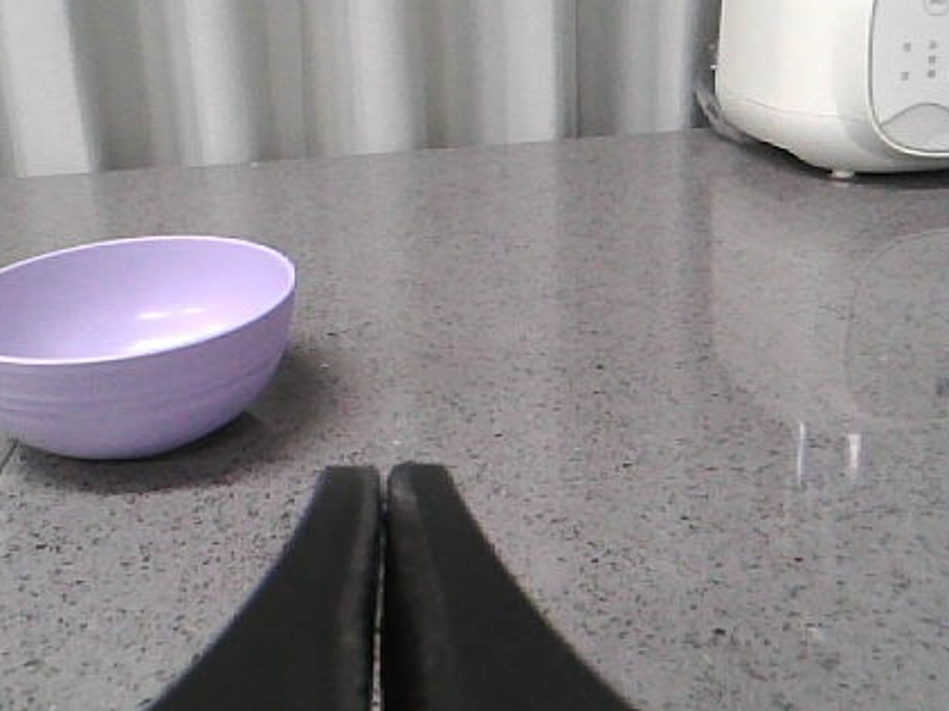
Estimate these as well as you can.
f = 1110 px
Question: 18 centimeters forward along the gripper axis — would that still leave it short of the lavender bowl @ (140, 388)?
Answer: Yes

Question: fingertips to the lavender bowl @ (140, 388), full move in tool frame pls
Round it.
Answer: Go 8 centimeters left, 10 centimeters down and 24 centimeters forward.

